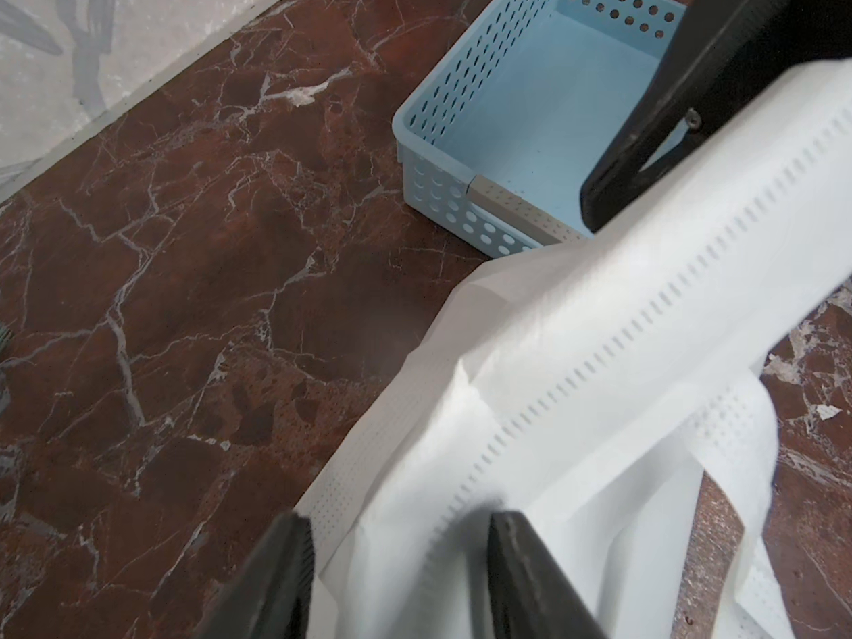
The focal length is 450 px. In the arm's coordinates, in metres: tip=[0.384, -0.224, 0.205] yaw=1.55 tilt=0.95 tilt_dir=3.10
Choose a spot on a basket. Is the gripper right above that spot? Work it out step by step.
Basket: at (507, 125)
Going straight down, the gripper lands at: (400, 535)
Error right in the image ≈ 0.100 m
Error up in the image ≈ 0.294 m
Image right, in the arm's axes = (cos(yaw), sin(yaw)) = (cos(1.55), sin(1.55)) = (0.021, 1.000)
Image up, in the arm's axes = (-sin(yaw), cos(yaw)) = (-1.000, 0.021)
Move = error right × image right + error up × image up = 0.100 × (0.021, 1.000) + 0.294 × (-1.000, 0.021) = (-0.292, 0.106) m
Goal = tip + move = (0.384, -0.224) + (-0.292, 0.106) = (0.092, -0.118) m
Distance to move = √((-0.292)² + 0.106²) = 0.311 m
Lined up (within 0.02 m)? 0.311 ≥ 0.02, so no
